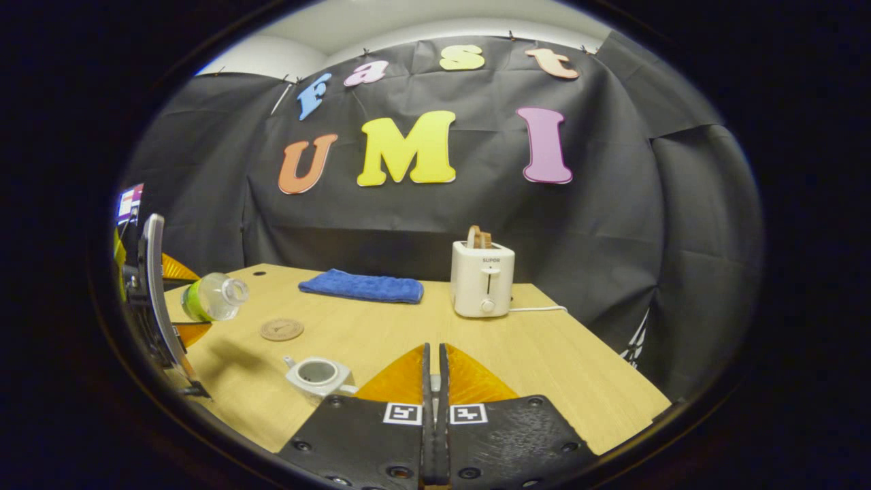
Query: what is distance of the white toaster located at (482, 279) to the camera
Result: ~43.2 cm
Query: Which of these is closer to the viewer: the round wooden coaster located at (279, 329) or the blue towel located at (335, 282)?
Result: the round wooden coaster
